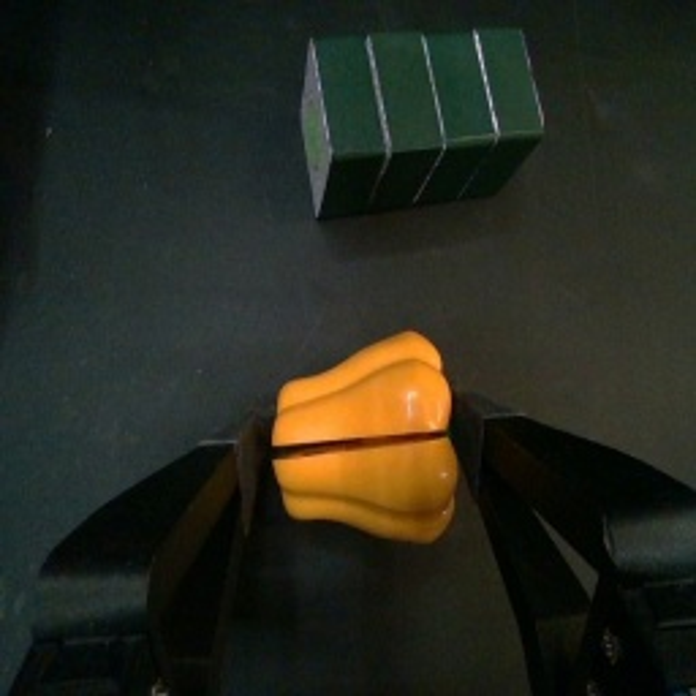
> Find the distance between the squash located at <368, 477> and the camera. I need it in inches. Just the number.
5.1
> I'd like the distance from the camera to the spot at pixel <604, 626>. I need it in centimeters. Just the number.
7.5
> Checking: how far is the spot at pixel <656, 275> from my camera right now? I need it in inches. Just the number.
8.1
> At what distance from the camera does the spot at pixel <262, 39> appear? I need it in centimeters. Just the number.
18.6
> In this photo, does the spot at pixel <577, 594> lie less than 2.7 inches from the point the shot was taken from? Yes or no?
no
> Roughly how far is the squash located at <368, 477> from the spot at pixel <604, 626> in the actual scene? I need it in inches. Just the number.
2.6
